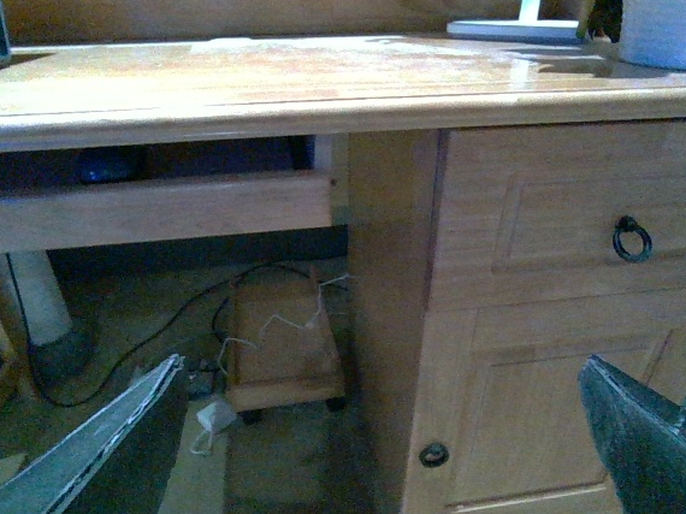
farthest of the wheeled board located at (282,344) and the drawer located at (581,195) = the wheeled board
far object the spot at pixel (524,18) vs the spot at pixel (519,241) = the spot at pixel (524,18)
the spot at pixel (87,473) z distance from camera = 0.066 meters
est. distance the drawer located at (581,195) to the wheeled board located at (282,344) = 0.790 meters
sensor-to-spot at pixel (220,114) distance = 0.345 meters
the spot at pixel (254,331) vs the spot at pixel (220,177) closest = the spot at pixel (220,177)
